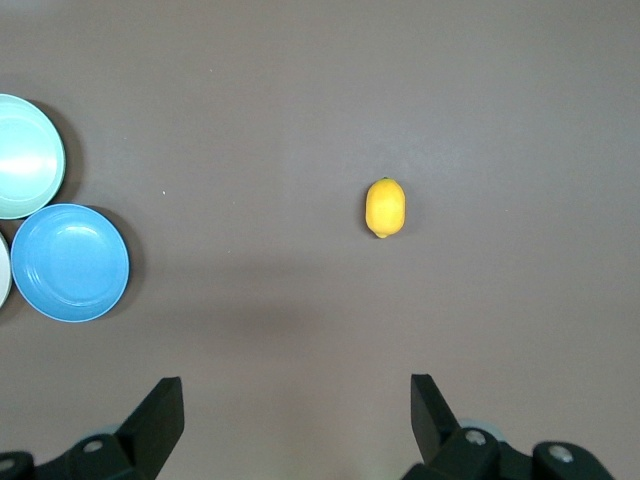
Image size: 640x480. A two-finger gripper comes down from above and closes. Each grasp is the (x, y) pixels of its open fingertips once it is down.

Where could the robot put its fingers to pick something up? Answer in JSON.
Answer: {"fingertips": [[359, 207], [409, 207]]}

